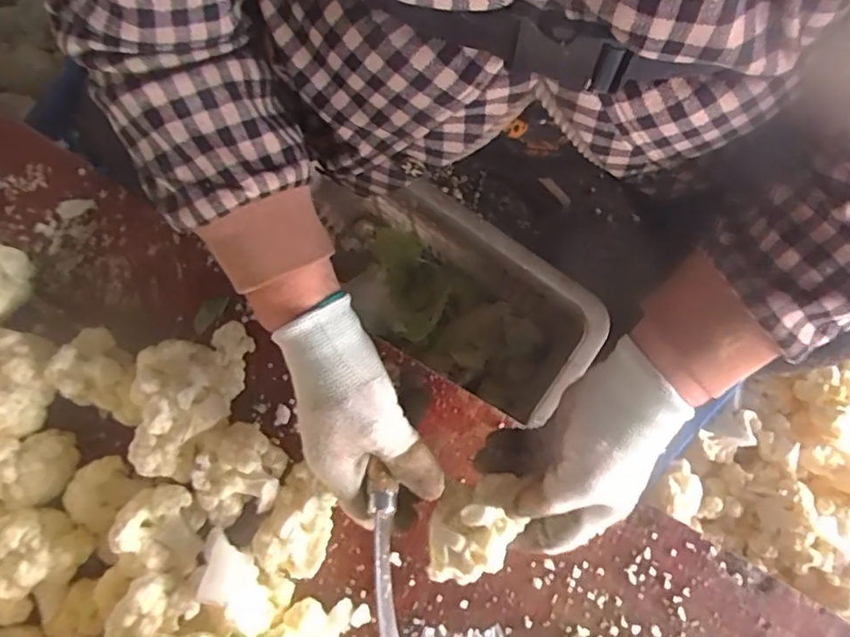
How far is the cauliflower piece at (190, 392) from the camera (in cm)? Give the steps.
Endpoints: (182, 339), (182, 481)
Physical span ~ 10.0 cm
Apparent span = 481 - 339 = 142 px
Focal length ~ 590 px
Depth = focal length * physical span / apparent span = 590 * 10.0 / 142 = 41.5 cm
